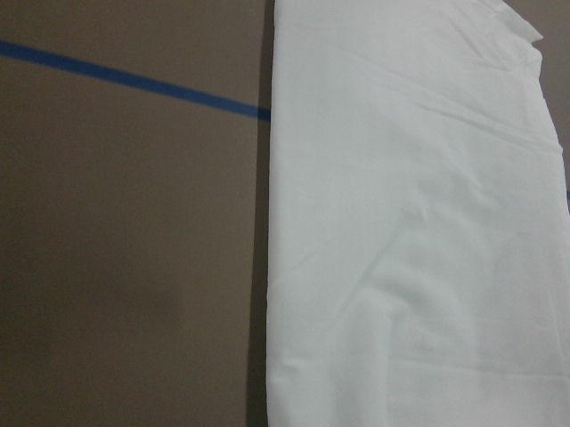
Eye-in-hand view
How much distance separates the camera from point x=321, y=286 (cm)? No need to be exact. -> The estimated depth of point x=321, y=286 from the camera is 29 cm.
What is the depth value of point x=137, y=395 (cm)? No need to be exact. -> From the lens, point x=137, y=395 is about 23 cm away.
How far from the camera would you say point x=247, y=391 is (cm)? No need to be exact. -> The camera depth at point x=247, y=391 is 25 cm.
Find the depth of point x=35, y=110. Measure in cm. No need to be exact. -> The estimated depth of point x=35, y=110 from the camera is 25 cm.
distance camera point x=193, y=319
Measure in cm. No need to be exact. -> The range from the camera to point x=193, y=319 is 25 cm.
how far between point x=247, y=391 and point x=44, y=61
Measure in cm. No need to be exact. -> As the crow flies, point x=247, y=391 to point x=44, y=61 is 24 cm.
